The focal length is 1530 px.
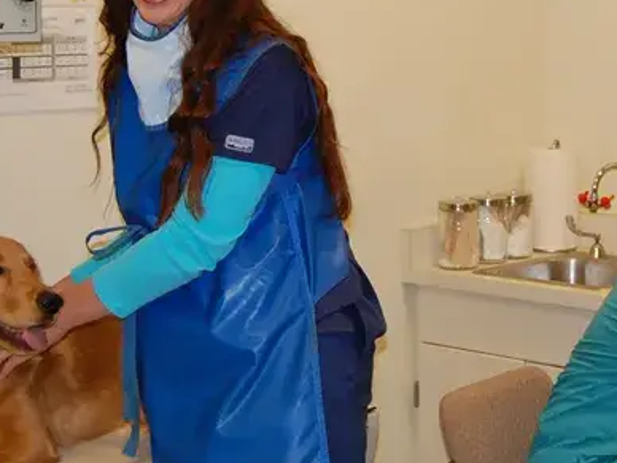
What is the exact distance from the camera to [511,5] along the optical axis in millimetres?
3943

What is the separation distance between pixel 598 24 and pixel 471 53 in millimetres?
373

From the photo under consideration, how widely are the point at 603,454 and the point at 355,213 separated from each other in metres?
0.97

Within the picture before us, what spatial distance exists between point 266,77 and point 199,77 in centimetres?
9

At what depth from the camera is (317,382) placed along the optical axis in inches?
87.1

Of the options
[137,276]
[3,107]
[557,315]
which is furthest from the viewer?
[557,315]

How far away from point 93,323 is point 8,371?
221 millimetres

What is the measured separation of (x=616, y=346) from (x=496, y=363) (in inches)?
28.1

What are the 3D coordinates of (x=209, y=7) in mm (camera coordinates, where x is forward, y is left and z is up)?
(2175, 141, 319)

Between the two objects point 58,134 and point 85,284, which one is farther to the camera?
point 58,134

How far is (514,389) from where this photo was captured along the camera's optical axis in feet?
10.1

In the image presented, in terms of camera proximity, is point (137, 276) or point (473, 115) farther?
point (473, 115)

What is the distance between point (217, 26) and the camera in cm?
217

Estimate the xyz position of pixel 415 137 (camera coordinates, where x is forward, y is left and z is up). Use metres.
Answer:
(3.71, -0.26, 0.23)

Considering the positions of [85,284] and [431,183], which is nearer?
[85,284]

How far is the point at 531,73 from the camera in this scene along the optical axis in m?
4.03

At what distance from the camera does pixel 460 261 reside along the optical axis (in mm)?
3682

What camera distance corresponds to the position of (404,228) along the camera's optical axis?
3705 mm

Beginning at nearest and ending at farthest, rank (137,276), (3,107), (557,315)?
(137,276), (3,107), (557,315)

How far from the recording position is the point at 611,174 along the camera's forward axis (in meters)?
3.98

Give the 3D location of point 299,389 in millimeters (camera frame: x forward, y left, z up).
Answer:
(2195, 12, -226)

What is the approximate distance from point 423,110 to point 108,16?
60.4 inches

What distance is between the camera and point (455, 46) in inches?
149
